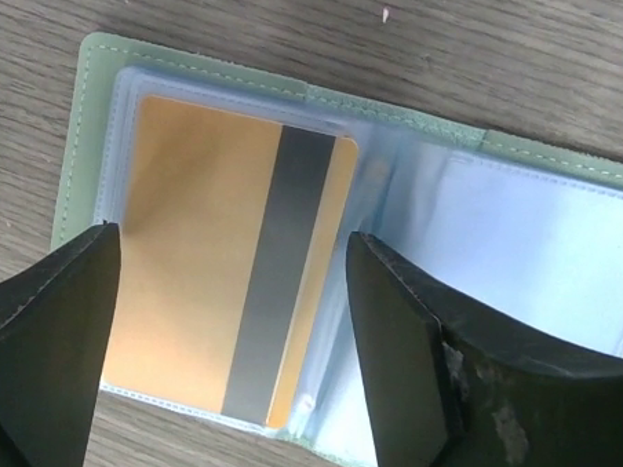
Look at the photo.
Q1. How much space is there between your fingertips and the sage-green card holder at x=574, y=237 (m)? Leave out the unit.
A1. 0.083

